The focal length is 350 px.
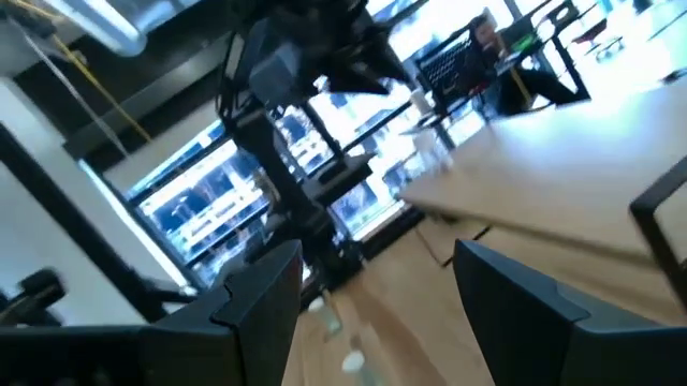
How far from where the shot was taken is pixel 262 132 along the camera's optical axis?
69.6 centimetres

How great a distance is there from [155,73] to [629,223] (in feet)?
11.244

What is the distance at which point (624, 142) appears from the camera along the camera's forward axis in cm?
26.9

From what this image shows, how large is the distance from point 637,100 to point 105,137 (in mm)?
3507

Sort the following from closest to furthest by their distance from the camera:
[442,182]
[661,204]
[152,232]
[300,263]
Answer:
[300,263] → [661,204] → [442,182] → [152,232]

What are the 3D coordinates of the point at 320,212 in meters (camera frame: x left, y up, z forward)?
(0.068, -0.041, 0.779)

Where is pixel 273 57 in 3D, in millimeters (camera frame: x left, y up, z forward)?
(129, 227, 574)

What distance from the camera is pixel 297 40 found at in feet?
1.668

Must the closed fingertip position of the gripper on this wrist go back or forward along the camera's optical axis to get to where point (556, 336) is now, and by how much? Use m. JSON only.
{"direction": "back", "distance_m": 0.048}

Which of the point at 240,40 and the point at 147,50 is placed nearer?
the point at 240,40

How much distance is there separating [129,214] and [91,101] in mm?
990

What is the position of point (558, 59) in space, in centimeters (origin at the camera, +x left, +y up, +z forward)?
(-156.4, 101.7, 259.9)

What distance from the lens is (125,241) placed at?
2838 mm

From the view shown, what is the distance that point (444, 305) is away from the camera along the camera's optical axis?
0.486 meters

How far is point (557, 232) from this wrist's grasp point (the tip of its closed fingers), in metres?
0.170

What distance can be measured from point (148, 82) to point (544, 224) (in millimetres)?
3388

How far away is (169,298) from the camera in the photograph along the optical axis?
2.290ft

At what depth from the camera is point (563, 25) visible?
105.50 inches

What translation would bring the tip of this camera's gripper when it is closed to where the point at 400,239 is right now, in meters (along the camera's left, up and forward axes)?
(-0.101, -0.083, 0.667)

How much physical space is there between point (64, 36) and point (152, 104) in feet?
2.524

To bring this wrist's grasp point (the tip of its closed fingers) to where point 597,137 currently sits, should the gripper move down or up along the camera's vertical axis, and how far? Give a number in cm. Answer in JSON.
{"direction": "up", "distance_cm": 6.8}

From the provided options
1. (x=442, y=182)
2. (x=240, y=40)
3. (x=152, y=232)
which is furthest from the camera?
(x=152, y=232)

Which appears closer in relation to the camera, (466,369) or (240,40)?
(466,369)

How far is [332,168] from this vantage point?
1.278 meters

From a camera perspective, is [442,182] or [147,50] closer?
[442,182]

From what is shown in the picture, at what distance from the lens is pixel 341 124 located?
307.9 centimetres

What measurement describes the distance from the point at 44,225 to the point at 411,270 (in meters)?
2.432
